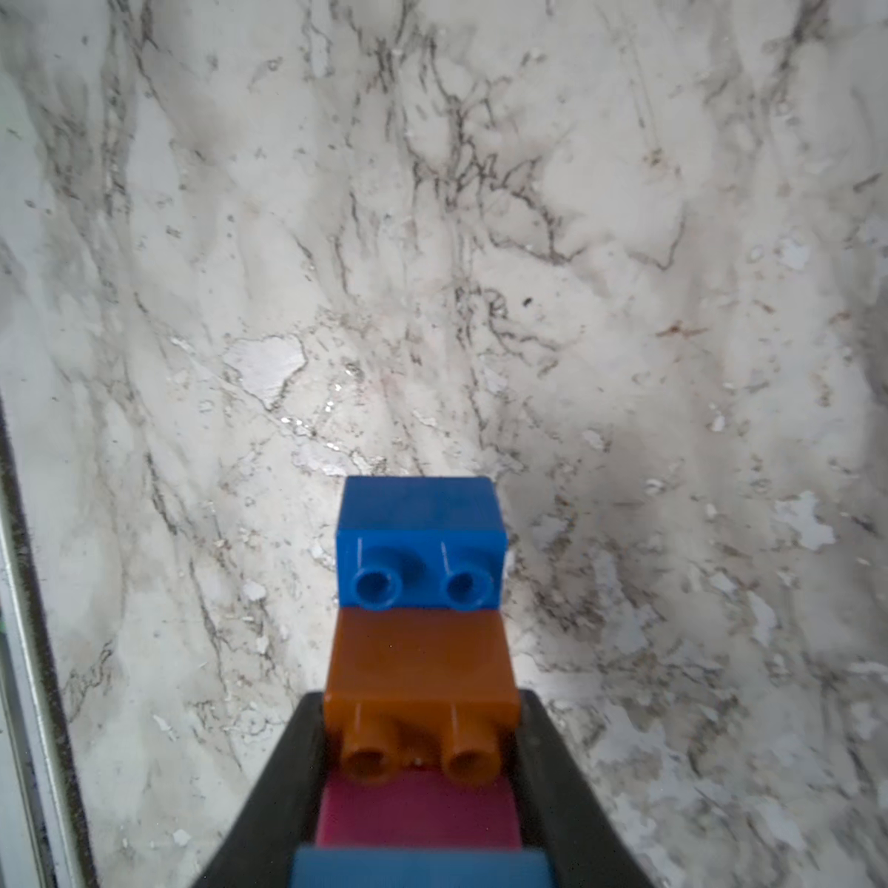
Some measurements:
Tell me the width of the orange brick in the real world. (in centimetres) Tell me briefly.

Probably around 2.9 cm.

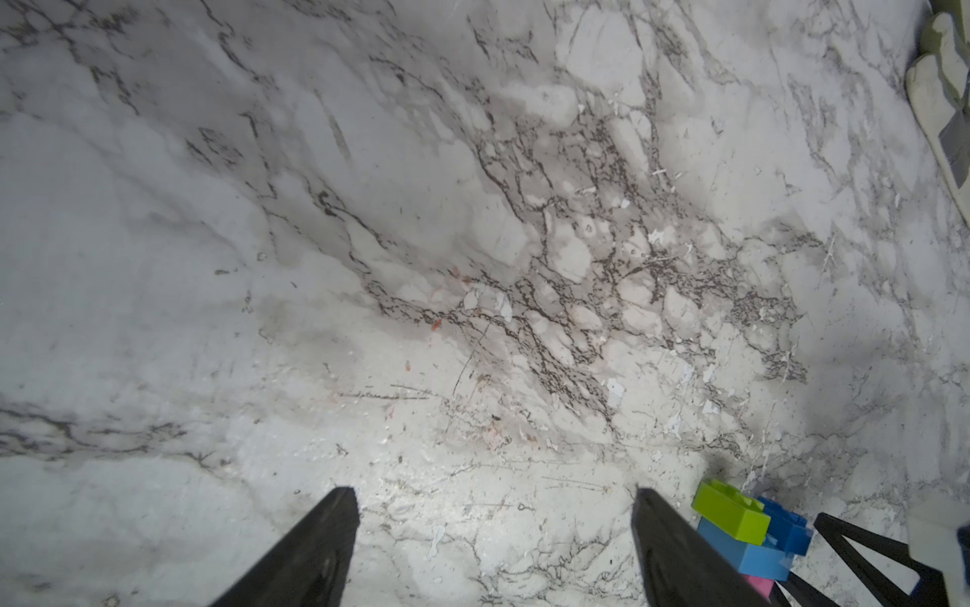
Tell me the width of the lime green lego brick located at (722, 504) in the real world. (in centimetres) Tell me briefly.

Probably around 2.7 cm.

